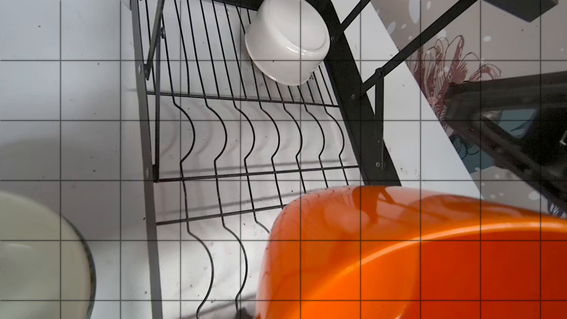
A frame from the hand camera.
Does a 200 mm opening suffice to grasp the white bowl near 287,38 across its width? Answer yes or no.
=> Yes.
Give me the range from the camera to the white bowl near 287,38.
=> Roughly 329 mm.
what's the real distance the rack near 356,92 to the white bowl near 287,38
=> Roughly 120 mm.
